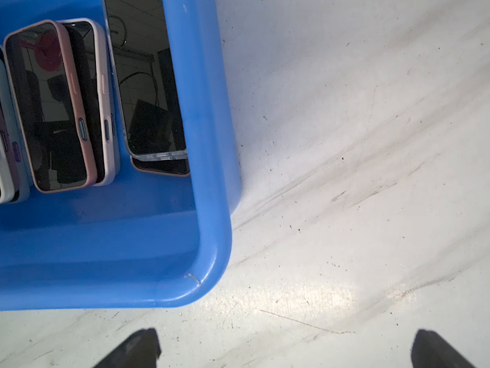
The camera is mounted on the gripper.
Input: Tell me which way, left or right, the TCP should go for the blue storage box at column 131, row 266.
a) left
b) right
Output: a
Input: lateral/vertical alignment correction for the pink-cased phone at column 49, row 57
a) left by 23 cm, down by 8 cm
b) right by 23 cm, down by 8 cm
c) left by 23 cm, up by 8 cm
d) right by 23 cm, up by 8 cm
Output: c
Input: In the direction the fingers point, how far is the pink-cased phone at column 49, row 57 ahead of the jaws?
a) 22 cm
b) 11 cm
Output: a
